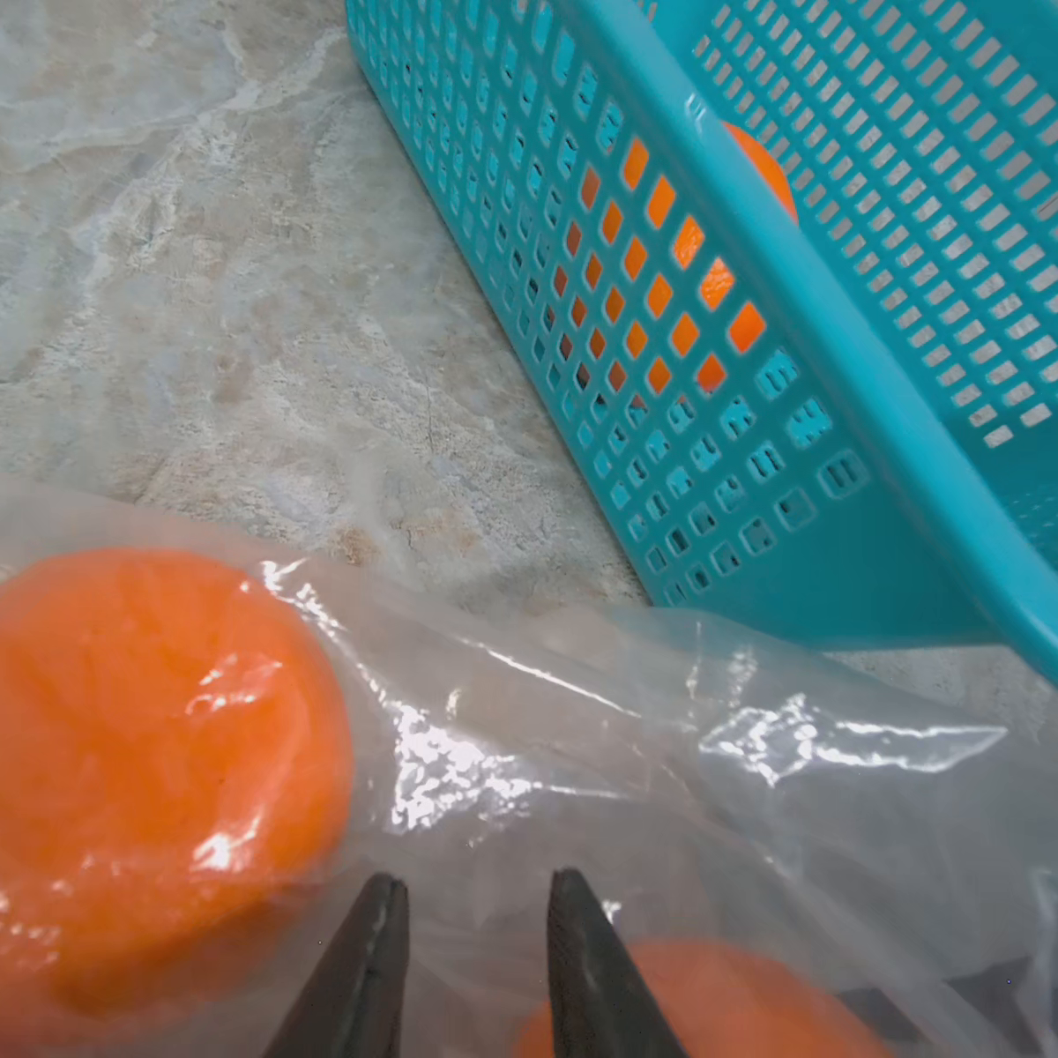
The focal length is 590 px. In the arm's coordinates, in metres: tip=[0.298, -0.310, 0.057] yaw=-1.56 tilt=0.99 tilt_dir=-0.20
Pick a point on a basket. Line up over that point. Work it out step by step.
Basket: at (991, 420)
Going straight down, the gripper lands at: (412, 890)
Offset right in the picture ≈ 0.244 m
Offset up in the picture ≈ 0.169 m
Picture right, in the arm's axes = (cos(yaw), sin(yaw)) = (cos(-1.56), sin(-1.56)) = (0.011, -1.000)
Picture up, in the arm's axes = (-sin(yaw), cos(yaw)) = (1.000, 0.011)
Move = offset right · picture right + offset up · picture up = 0.244 · (0.011, -1.000) + 0.169 · (1.000, 0.011) = (0.172, -0.242) m
Goal = tip + move = (0.298, -0.310) + (0.172, -0.242) = (0.470, -0.552) m
Distance to move = √(0.172² + (-0.242)²) = 0.297 m
Already lined up (within 0.02 m)? 0.297 ≥ 0.02, so no
